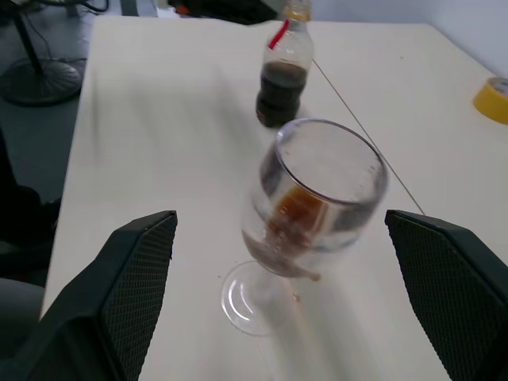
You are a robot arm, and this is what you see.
- Toward which side of the frame must the yellow tape roll seen at (490, 101) be moved to get to the drink seen at (282, 78)? Say left or right.
- left
- In the photo, is the yellow tape roll seen at (490, 101) right or left of the bottle seen at (288, 55)?
- right
- Is the width of the drink seen at (282, 78) larger than 100 millimetres? Return a boolean.
- false
